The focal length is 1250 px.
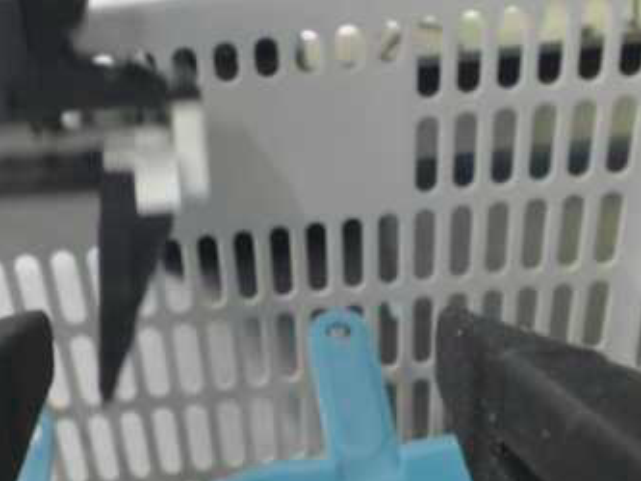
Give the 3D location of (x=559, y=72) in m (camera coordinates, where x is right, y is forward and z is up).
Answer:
(0.084, 0.453, 0.059)

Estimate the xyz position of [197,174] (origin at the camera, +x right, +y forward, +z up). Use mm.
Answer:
(-34, 349, 19)

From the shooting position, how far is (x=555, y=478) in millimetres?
125

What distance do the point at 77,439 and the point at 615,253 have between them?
0.220 metres

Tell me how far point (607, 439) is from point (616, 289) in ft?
1.295

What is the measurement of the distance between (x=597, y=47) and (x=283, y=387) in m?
0.169

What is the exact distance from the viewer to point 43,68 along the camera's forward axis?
0.335 metres

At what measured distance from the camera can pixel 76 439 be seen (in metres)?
0.484

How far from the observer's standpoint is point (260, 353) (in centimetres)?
47.9

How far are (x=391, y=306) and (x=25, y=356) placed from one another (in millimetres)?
339

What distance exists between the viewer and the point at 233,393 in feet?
1.580

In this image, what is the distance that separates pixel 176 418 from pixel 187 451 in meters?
0.015

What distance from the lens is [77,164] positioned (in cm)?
34.6

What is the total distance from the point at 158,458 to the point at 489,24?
208 millimetres

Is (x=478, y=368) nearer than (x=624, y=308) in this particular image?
Yes

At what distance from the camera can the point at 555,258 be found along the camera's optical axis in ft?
1.580

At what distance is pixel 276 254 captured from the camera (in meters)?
0.467

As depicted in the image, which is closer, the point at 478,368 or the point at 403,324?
the point at 478,368

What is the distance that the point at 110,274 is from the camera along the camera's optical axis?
0.345m

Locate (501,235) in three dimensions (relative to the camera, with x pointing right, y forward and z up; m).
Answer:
(0.068, 0.479, 0.002)
